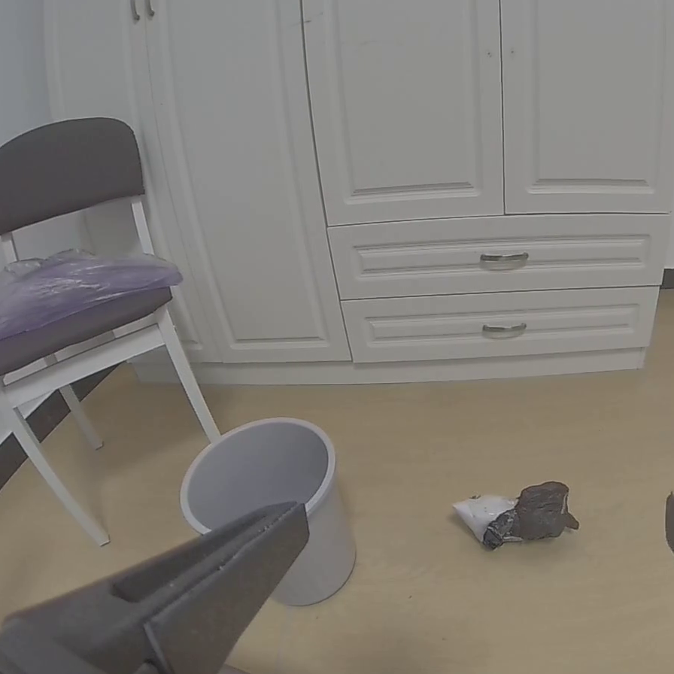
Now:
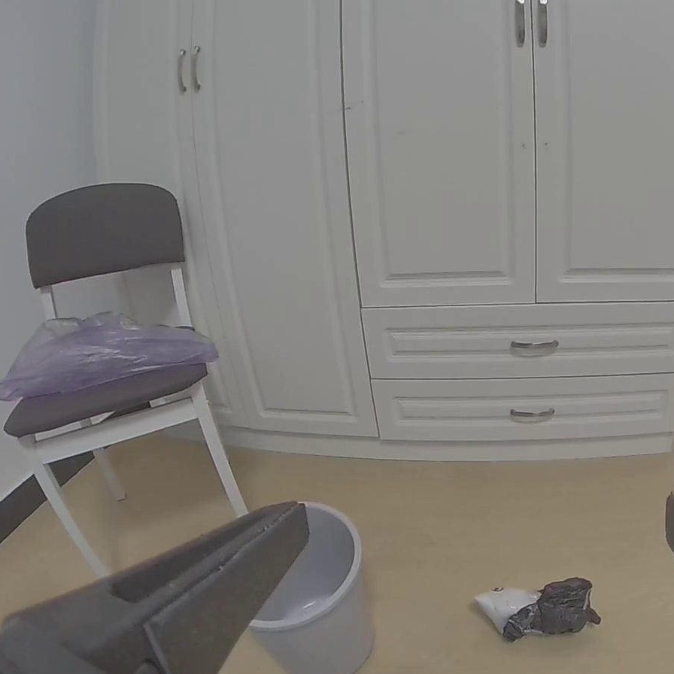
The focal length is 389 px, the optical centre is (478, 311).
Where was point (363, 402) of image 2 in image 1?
[334, 325]
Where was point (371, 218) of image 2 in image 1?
[334, 133]
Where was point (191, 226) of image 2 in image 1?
[149, 157]
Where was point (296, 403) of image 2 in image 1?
[266, 332]
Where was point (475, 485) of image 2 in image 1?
[450, 403]
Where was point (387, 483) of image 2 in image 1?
[362, 406]
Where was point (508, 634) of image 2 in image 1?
[488, 542]
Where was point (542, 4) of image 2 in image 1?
out of view
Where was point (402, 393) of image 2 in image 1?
[373, 313]
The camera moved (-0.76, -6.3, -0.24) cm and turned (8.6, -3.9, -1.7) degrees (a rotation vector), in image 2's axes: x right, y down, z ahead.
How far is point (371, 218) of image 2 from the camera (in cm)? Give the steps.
Same point in image 1: (334, 133)
Lens distortion: too large to triangulate
Depth ≈ 81.6 cm
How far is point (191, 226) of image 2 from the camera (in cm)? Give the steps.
Same point in image 1: (149, 157)
Lens distortion: too large to triangulate
Depth ≈ 82.7 cm
